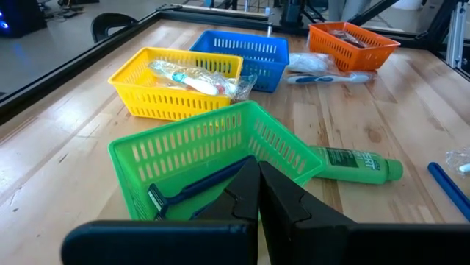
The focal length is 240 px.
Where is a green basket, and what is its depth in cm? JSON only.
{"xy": [169, 155], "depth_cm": 23.5}
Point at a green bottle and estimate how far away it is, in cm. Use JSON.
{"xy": [355, 165], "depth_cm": 24.7}
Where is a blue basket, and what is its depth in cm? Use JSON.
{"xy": [263, 51], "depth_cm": 44.2}
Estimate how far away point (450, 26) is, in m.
0.559
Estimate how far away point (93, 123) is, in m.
0.309
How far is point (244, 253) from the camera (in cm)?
3.5
